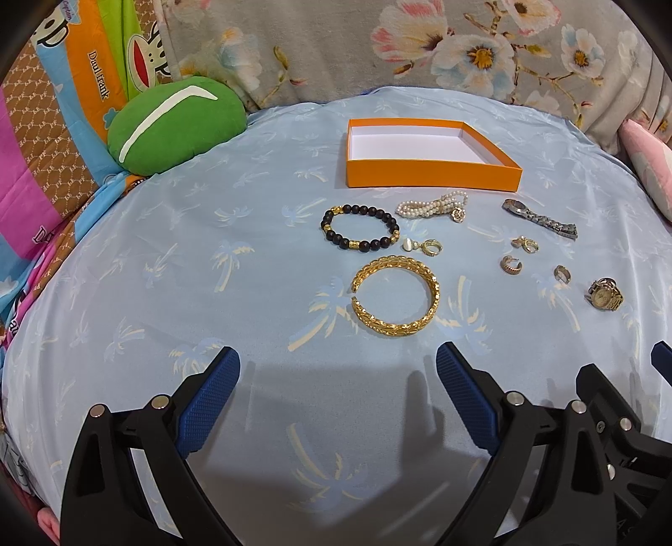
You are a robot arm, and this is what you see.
please estimate depth for the surface at (276, 186)
In m, please. No need to be exact. Format: JSON Answer: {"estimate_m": 0.29}
Quick one: depth of the surface at (426, 393)? In m, please. No need to be exact. Format: JSON Answer: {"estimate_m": 0.12}
Of the surface at (405, 470) and the surface at (292, 276), which has the smaller depth? Format: JSON Answer: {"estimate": "surface at (405, 470)"}
How far is the surface at (149, 136) from me, looking through this camera? In m, please. No need to be exact. Format: JSON Answer: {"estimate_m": 0.40}
Length of the straight line joining the surface at (276, 186) and the surface at (149, 136)? In m, please. No need to be exact. Format: JSON Answer: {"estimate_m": 0.40}
What is the range offset of the surface at (177, 201) behind the surface at (477, 250)? In m, please. No need to be exact. Format: JSON Answer: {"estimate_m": 0.12}
